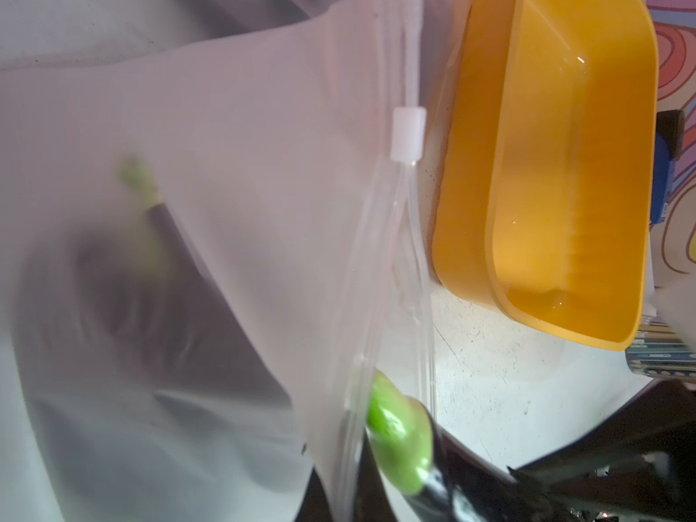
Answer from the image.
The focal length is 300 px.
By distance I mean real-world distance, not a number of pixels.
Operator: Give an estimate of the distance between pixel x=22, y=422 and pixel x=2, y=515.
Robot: About 38 millimetres, straight-line.
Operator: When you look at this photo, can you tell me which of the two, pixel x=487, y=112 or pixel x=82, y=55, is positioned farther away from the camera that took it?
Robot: Pixel x=487, y=112 is further.
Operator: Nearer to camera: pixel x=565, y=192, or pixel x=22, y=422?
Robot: Pixel x=22, y=422 is nearer the lens.
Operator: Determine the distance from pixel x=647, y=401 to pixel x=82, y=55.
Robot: It comes to 301 millimetres.
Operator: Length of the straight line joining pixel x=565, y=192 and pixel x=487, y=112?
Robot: It's about 214 millimetres.
